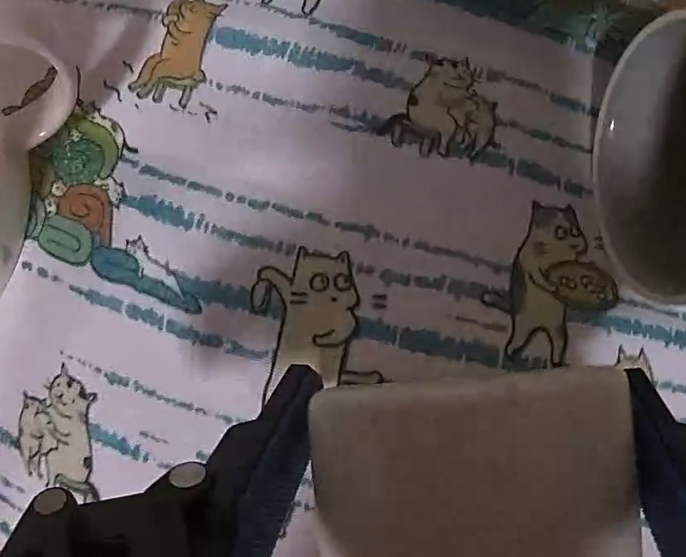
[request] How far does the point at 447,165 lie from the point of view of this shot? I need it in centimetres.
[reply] 15.2 cm
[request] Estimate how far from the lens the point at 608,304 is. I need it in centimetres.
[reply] 14.7 cm
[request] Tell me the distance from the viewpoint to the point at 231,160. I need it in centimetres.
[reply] 15.2 cm
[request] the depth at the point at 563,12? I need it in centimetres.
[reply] 15.3 cm
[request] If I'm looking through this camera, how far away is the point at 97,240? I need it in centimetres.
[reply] 14.8 cm
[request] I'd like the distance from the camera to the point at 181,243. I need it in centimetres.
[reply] 14.8 cm
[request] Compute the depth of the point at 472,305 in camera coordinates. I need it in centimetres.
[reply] 14.7 cm
